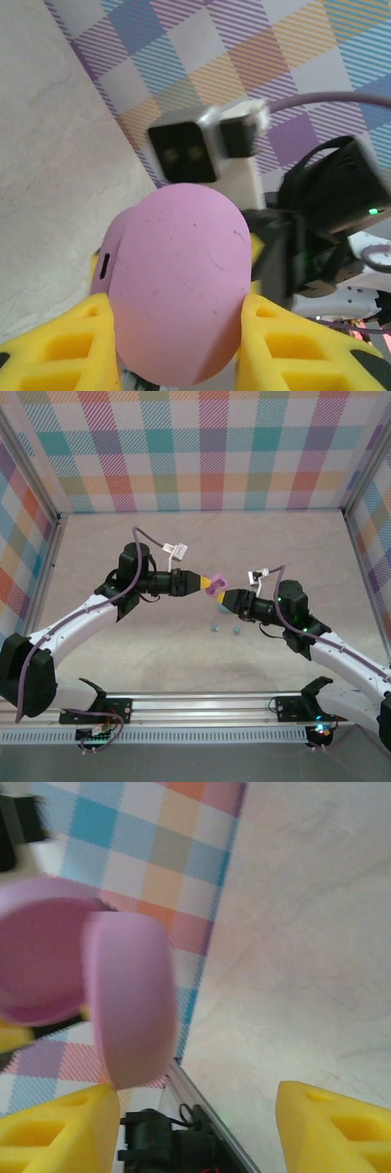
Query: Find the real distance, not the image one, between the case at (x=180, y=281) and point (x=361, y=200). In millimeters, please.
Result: 181 millimetres
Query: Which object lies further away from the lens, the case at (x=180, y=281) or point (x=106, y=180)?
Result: point (x=106, y=180)
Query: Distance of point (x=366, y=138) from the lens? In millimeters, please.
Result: 653 millimetres
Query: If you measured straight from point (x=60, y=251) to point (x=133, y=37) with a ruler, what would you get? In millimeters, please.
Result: 456 millimetres
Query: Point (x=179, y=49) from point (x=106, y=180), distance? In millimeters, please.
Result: 302 millimetres
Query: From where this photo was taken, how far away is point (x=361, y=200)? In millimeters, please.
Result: 226 millimetres
